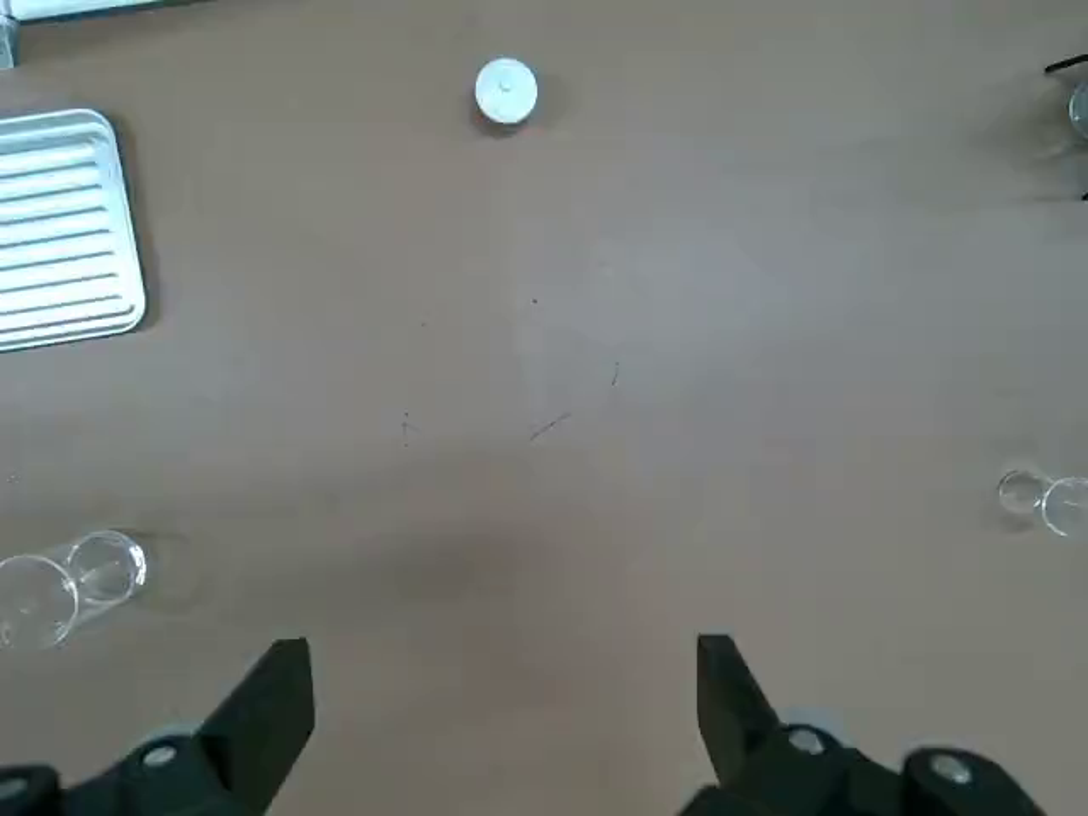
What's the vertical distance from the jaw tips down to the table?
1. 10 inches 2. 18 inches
2. 18 inches
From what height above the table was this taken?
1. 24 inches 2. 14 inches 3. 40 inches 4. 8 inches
1. 24 inches
